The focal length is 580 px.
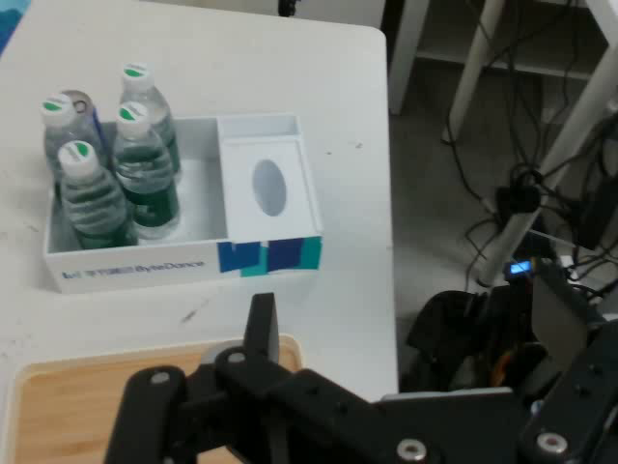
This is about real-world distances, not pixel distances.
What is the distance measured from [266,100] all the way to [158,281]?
1.157 ft

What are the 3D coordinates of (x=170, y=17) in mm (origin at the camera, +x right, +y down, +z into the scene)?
(-232, -357, 984)

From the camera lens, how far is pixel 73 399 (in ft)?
1.96

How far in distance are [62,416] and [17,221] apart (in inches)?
10.47

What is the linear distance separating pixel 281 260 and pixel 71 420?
276 millimetres

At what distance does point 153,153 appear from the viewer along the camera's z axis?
2.021 feet

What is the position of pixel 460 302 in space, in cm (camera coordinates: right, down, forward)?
(36.3, 17.1, 141.3)

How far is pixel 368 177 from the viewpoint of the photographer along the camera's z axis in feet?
2.70

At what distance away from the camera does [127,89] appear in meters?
0.63

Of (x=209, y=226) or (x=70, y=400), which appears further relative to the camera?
(x=209, y=226)

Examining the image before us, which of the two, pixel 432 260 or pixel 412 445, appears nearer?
pixel 412 445

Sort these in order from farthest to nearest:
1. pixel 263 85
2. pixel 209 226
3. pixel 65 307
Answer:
pixel 263 85 > pixel 209 226 > pixel 65 307

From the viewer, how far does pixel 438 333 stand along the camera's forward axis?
138.0cm

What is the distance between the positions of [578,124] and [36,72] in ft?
3.11

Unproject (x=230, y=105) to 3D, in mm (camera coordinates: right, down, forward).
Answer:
(-119, -189, 880)

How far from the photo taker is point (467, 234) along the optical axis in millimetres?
1792

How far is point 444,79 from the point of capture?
2.22 metres

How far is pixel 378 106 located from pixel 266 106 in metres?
0.17

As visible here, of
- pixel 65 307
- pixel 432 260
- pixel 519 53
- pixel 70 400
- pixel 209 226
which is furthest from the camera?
pixel 519 53

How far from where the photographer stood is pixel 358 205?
79.2 centimetres

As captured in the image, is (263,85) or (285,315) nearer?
(285,315)

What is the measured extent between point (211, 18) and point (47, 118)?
49.0 centimetres

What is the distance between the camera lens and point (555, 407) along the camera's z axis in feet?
0.34
